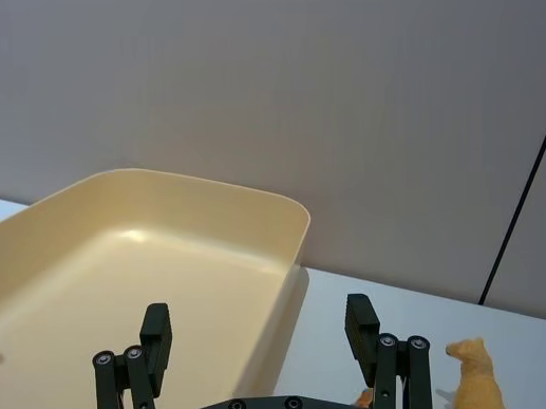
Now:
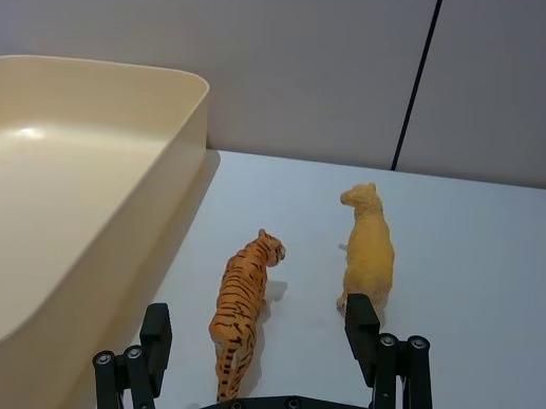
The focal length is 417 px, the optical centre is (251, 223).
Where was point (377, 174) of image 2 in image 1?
[465, 308]
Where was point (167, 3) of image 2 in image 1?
[278, 138]
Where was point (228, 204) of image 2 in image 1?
[321, 330]
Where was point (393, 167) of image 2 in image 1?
[481, 301]
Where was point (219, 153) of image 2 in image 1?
[307, 271]
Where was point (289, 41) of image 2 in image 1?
[388, 179]
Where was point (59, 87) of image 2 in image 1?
[167, 198]
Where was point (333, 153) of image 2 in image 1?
[419, 281]
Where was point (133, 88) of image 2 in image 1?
[235, 206]
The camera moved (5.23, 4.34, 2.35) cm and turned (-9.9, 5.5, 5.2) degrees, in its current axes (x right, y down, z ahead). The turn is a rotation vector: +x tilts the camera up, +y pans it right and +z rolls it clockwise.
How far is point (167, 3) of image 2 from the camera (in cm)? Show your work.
Match in image 1: (278, 138)
Lens distortion: small
Without the rotation = (278, 138) rotated by (9.9, -5.5, -5.2) degrees = (227, 59)
Disparity in x = 227 - 167 = 60 px
Pixels from centre = 227 - 251 = -24 px
Depth = (focal length · move right - pixels from centre · move ahead) / disparity = (417 · 5.23 - (-24) · 2.35) / 60 = (2180.91 - (-56.4)) / 60 = 2237.31 / 60 = 37.3 cm
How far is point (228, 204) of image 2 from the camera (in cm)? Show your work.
Match in image 1: (321, 330)
Lens distortion: small
Without the rotation = (321, 330) rotated by (9.9, -5.5, -5.2) degrees = (285, 250)
Disparity in x = 285 - 228 = 57 px
Pixels from centre = 285 - 251 = 34 px
Depth = (focal length · move right - pixels from centre · move ahead) / disparity = (417 · 5.23 - 34 · 2.35) / 57 = (2180.91 - 79.9) / 57 = 2101.01 / 57 = 36.9 cm
